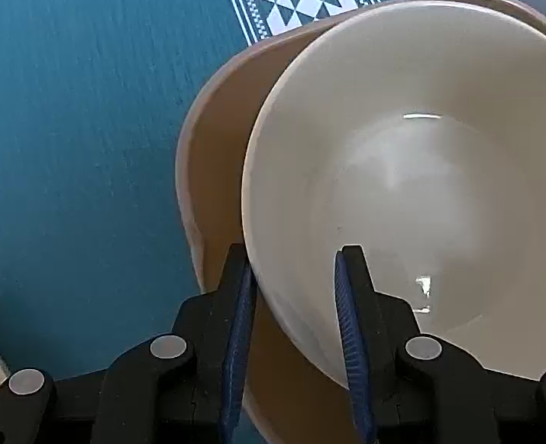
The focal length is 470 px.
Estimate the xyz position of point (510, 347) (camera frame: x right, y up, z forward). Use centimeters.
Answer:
(7.7, -4.4, 13.7)

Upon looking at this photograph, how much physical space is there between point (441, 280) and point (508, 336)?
0.103ft

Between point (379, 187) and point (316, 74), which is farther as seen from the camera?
point (379, 187)

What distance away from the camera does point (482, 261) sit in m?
0.153

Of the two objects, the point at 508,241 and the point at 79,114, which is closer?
the point at 508,241

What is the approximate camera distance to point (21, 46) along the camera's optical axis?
209 mm

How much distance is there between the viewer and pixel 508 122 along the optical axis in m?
0.144

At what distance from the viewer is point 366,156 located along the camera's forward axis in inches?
6.00

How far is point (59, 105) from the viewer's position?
0.663 ft

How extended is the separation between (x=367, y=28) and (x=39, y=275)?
0.538ft

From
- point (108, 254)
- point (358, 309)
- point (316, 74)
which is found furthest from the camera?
point (108, 254)

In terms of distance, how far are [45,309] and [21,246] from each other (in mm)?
31

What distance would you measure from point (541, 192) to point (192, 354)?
0.132 m

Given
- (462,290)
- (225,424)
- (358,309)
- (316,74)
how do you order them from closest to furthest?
(225,424) < (358,309) < (316,74) < (462,290)

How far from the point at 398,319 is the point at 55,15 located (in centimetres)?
22.3

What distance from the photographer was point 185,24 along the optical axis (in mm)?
206

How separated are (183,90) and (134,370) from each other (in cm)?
15.0

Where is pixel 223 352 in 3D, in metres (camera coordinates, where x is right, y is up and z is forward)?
(-0.009, -0.024, 0.084)

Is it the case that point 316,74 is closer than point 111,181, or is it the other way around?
point 316,74

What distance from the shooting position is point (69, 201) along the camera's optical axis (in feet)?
0.631

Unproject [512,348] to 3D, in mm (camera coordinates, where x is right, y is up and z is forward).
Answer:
(77, -44, 136)

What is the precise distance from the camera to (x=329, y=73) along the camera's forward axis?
12.9 cm

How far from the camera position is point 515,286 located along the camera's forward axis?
148 millimetres
